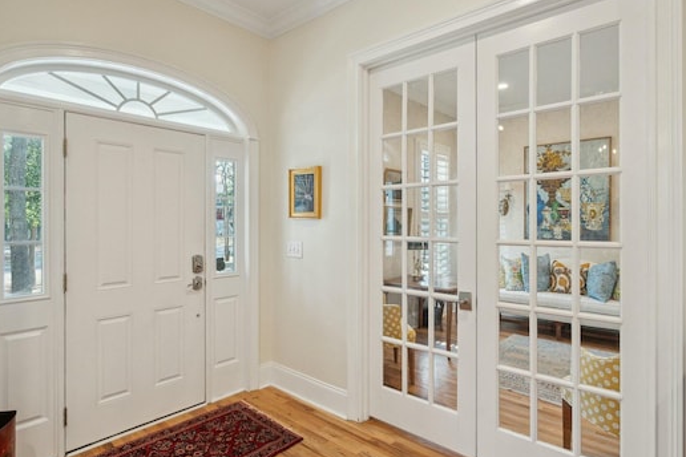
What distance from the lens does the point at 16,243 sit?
2.12 m

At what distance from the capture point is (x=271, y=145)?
3305 mm

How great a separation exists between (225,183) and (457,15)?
198 centimetres

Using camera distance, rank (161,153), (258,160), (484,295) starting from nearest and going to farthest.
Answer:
1. (484,295)
2. (161,153)
3. (258,160)

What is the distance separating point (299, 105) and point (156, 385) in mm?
2276

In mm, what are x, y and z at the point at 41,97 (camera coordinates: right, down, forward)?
(-1728, -752, 2187)

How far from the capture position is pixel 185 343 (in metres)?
2.86

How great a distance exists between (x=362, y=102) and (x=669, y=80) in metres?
1.60

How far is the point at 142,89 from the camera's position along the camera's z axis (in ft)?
8.78

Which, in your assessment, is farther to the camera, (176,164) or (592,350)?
(176,164)

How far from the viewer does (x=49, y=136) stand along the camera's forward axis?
7.20ft

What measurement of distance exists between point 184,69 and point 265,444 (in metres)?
2.54

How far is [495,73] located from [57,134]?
8.17 ft

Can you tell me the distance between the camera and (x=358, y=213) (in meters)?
2.71

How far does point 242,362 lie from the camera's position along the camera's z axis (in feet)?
10.6

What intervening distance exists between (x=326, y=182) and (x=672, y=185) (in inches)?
75.7

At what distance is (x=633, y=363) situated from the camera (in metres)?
1.86

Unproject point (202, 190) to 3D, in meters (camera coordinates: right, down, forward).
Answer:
(-1.05, -0.28, 2.92)

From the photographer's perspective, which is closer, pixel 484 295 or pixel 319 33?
pixel 484 295

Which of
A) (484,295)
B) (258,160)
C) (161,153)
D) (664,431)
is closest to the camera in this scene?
(664,431)

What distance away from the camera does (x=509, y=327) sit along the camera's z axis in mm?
2191

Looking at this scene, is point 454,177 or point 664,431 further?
point 454,177

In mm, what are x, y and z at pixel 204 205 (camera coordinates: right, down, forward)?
(-1041, -176, 2929)
